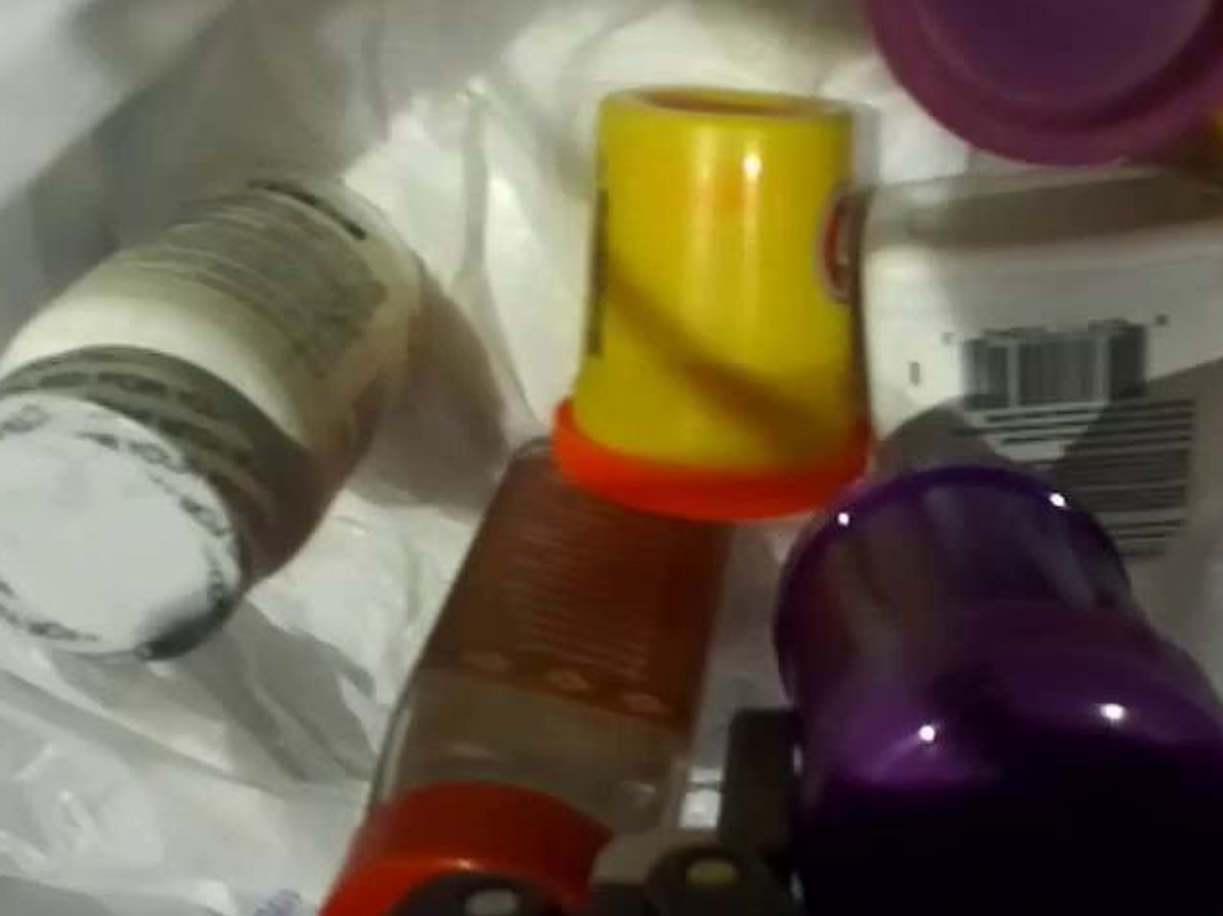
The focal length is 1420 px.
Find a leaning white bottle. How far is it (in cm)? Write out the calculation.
Position in the image: (196, 404)
Endpoints: (67, 288), (306, 541)
Span in the image = √((306 − 67)² + (541 − 288)²) = 348 px
Physical span ≈ 4.5 cm
Distance = focal length × physical span / span in the image = 1420 × 4.5 / 348 = 18.4 cm
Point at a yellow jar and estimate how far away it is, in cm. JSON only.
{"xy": [717, 286], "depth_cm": 20.3}
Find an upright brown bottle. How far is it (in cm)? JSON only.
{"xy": [572, 642], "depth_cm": 21.0}
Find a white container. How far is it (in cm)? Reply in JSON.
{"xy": [1057, 294], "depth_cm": 20.3}
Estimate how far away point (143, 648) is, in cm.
18.9
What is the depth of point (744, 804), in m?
0.141
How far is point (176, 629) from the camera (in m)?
0.186
